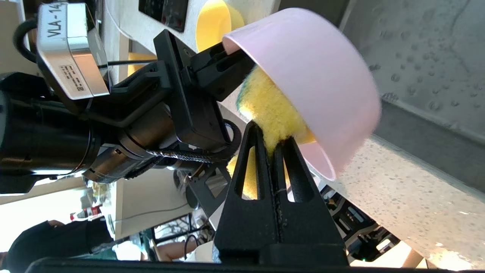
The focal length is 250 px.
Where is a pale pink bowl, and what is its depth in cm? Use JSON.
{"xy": [293, 43], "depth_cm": 12.8}
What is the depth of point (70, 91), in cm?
14.1
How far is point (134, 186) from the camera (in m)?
1.83
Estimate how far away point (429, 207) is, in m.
0.28
